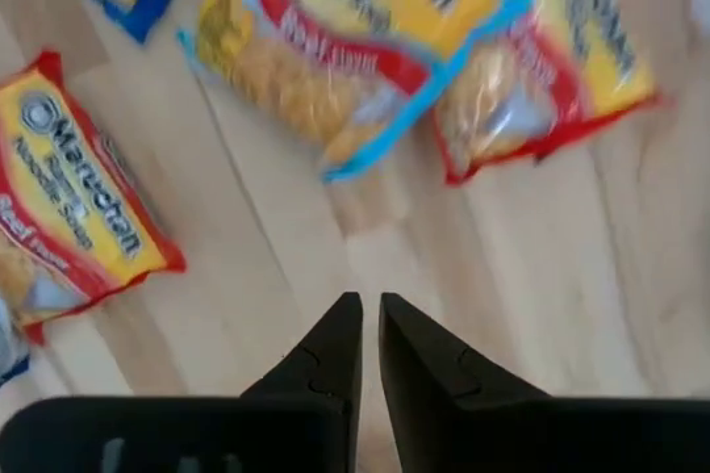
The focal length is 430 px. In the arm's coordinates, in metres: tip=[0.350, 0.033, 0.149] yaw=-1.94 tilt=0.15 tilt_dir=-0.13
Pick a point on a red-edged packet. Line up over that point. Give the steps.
Red-edged packet: pixel (37, 209)
Where the gripper would land: (357, 212)
Offset right in the image ≈ -0.177 m
Offset up in the image ≈ 0.006 m
Image right, in the arm's axes = (cos(yaw), sin(yaw)) = (cos(-1.94), sin(-1.94)) = (-0.361, -0.933)
Image up, in the arm's axes = (-sin(yaw), cos(yaw)) = (0.933, -0.361)
Move = offset right * image right + offset up * image up = -0.177 * (-0.361, -0.933) + 0.006 * (0.933, -0.361) = (0.069, 0.163) m
Target = tip + move = (0.350, 0.033) + (0.069, 0.163) = (0.419, 0.196) m
Distance to move = sqrt(0.069^2 + 0.163^2) = 0.177 m
Already lined up (within 0.02 m)? 0.177 >= 0.02, so no
